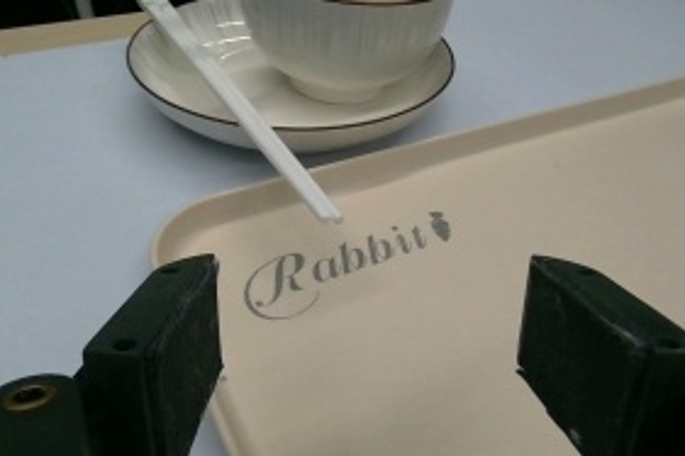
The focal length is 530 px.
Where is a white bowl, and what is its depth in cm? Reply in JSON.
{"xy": [347, 45], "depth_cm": 25.0}
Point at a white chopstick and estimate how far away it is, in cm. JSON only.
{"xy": [249, 118], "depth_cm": 23.2}
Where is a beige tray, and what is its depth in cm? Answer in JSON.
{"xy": [674, 184], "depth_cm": 27.9}
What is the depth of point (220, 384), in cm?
17.7
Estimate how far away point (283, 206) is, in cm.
24.2
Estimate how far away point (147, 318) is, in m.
0.080
